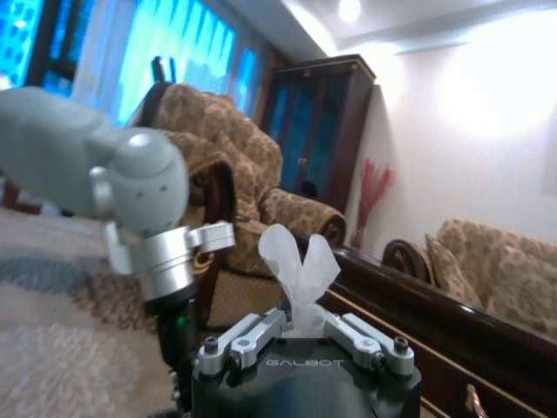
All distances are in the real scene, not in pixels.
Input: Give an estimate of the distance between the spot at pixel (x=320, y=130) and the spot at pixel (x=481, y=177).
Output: Somewhere around 1.66 meters.
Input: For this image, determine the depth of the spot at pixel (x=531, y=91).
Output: Roughly 2.28 meters from the viewpoint.
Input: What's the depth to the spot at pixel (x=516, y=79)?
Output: Roughly 2.36 meters from the viewpoint.
